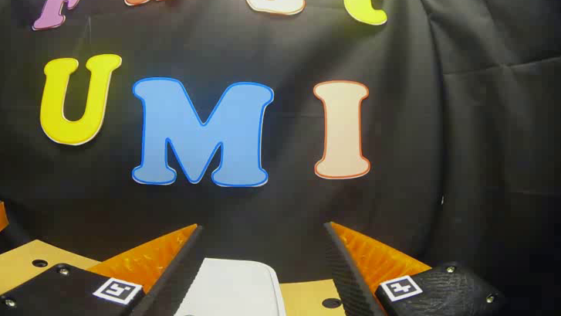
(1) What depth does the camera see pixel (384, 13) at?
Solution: Its depth is about 68 centimeters.
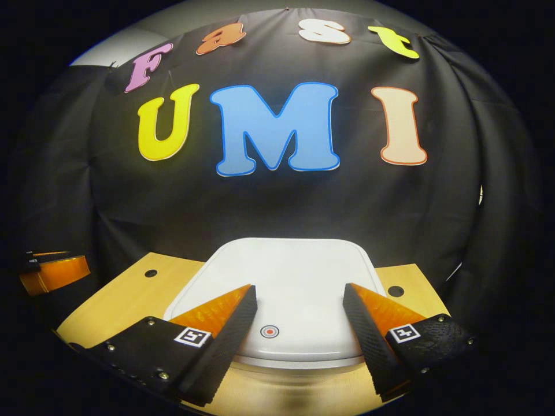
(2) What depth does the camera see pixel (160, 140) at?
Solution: Its depth is about 49 centimeters.
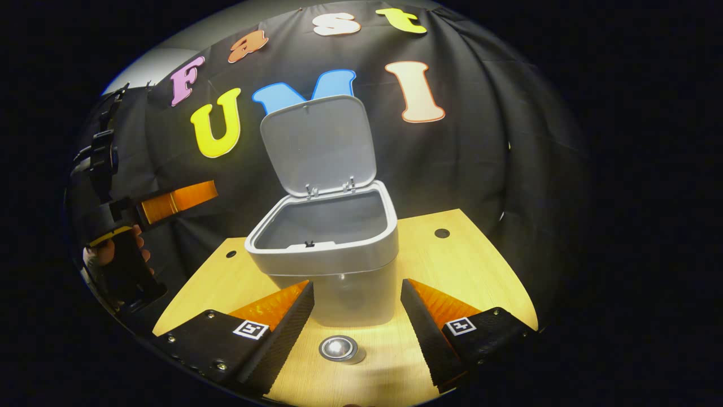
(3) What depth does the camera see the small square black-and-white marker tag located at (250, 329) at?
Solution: Its depth is about 6 centimeters.
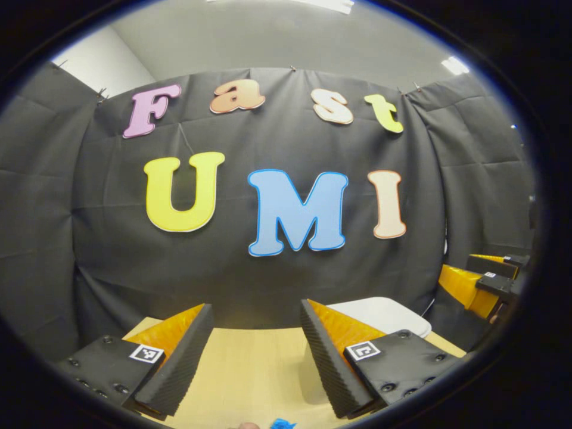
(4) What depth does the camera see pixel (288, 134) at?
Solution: Its depth is about 70 centimeters.
